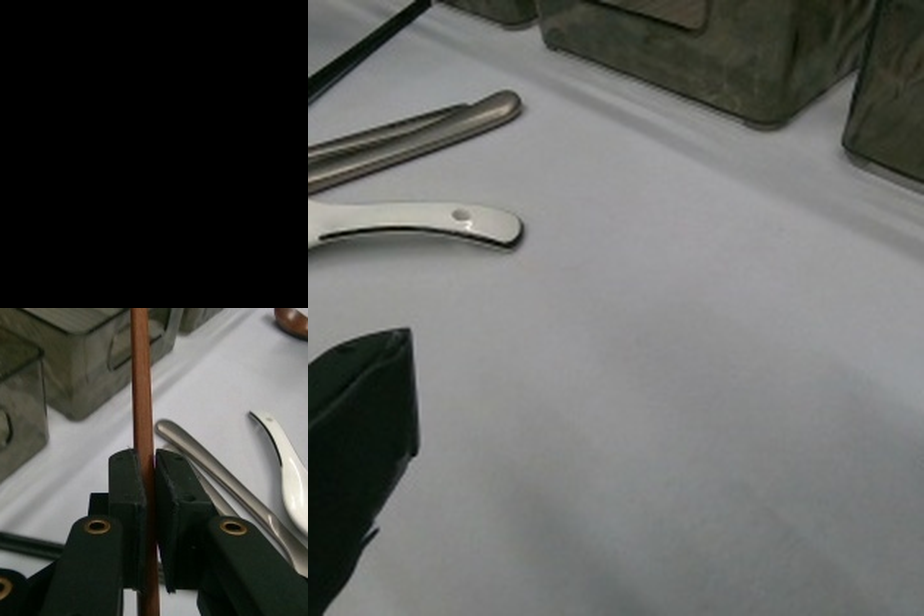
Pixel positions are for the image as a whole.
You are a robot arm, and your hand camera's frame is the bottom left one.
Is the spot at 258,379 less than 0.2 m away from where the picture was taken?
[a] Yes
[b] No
b
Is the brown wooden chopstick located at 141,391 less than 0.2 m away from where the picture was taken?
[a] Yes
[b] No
a
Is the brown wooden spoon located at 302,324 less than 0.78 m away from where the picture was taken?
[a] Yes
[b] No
a
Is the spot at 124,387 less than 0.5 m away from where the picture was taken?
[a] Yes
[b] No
a
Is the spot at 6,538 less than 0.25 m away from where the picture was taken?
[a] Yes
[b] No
a
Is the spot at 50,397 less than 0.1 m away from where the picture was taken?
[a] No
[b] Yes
a
